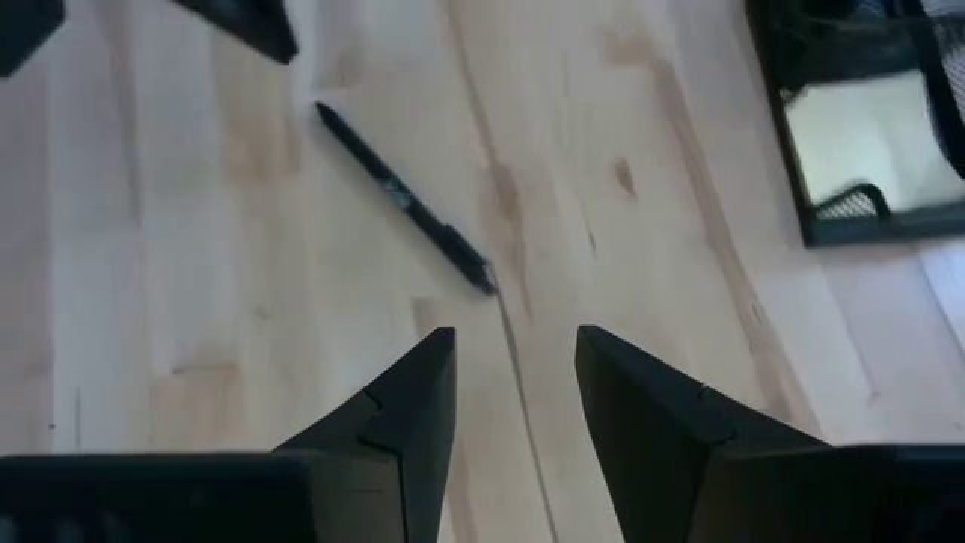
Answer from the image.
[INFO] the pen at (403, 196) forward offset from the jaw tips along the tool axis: 16.0 cm
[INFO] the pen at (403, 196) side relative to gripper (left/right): left
